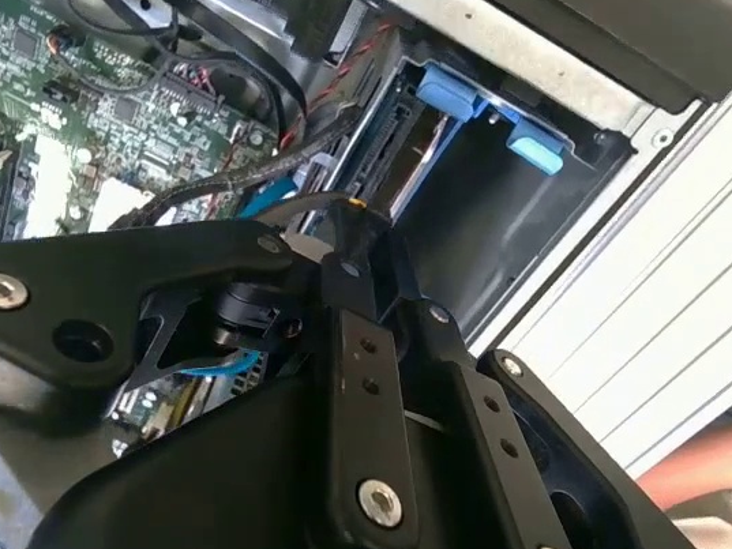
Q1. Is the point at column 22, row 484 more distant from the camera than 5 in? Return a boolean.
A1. False

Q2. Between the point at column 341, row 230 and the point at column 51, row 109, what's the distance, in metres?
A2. 0.246 m

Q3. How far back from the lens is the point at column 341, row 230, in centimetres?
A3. 14.0 cm

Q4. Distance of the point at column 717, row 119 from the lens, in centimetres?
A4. 30.2 cm

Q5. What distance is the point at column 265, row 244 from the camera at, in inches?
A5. 4.3 in

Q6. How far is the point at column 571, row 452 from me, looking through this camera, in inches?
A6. 4.0 in

